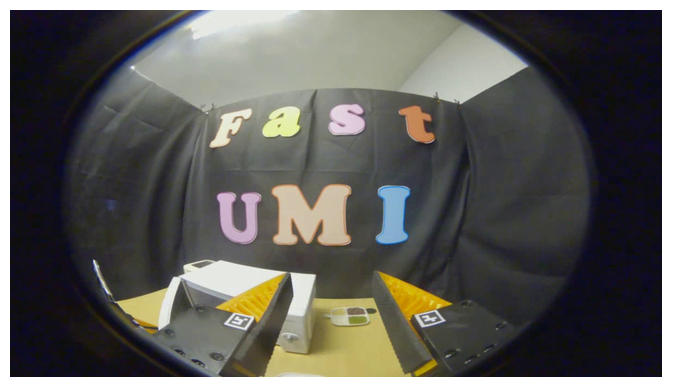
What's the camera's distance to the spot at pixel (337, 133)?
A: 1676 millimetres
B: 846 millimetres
B
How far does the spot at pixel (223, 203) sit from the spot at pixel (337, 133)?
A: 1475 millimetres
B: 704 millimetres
B
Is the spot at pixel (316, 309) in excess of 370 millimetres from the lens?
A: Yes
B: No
A
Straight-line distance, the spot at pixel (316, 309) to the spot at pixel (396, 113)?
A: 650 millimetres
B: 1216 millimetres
B
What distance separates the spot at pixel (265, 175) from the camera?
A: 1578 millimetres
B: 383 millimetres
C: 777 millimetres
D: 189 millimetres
C
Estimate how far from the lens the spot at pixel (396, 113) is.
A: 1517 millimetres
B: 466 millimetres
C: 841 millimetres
C
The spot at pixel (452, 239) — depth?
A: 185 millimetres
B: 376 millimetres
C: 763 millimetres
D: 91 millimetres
C
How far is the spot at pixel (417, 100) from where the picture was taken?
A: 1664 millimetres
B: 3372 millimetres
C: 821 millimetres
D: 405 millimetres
C
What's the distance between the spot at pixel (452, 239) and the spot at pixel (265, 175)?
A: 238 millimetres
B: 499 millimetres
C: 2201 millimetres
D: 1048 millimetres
D
